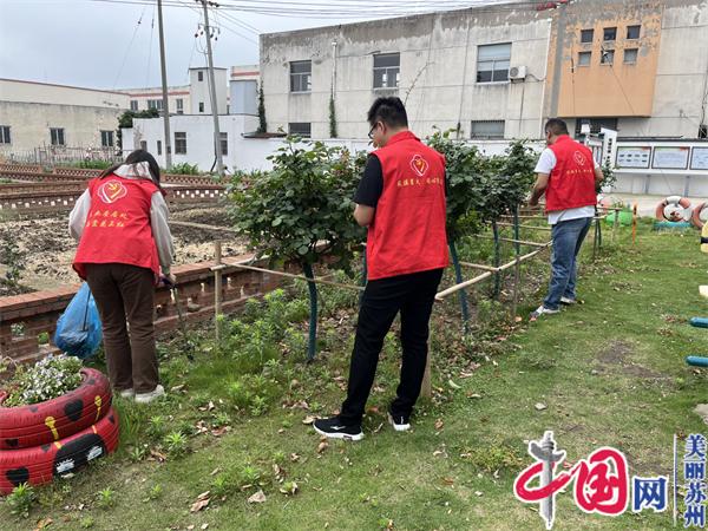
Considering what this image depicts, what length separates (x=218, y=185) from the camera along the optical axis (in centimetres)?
1772

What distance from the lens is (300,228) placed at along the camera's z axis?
387cm

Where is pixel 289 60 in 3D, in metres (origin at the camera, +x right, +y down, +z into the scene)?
(-3.54, -11.27, 30.83)

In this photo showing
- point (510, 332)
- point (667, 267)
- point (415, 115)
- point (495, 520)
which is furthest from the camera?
point (415, 115)

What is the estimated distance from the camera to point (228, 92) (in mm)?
39250

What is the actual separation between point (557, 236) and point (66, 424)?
4.58 m

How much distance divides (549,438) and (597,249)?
6.94 meters

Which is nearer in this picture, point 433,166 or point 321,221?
point 433,166

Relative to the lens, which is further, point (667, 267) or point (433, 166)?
point (667, 267)

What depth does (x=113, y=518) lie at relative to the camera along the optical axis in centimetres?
270

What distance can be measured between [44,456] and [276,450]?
1.19 m

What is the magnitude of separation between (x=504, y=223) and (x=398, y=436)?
5.13m

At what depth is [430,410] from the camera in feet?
12.0

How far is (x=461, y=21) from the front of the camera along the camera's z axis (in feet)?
83.8

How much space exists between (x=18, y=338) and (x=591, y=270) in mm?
6794

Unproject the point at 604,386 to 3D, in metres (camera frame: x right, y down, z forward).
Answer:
(1.80, 0.87, 4.02)

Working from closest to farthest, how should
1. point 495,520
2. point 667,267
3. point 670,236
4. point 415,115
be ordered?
point 495,520, point 667,267, point 670,236, point 415,115

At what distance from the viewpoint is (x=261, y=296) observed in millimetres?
5852

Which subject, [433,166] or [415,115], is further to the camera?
[415,115]

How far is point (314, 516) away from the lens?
2.65 metres

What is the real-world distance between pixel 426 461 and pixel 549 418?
38.3 inches

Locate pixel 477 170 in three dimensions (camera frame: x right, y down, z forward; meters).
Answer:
(1.16, -0.90, 5.29)

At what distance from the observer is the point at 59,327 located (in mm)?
4066
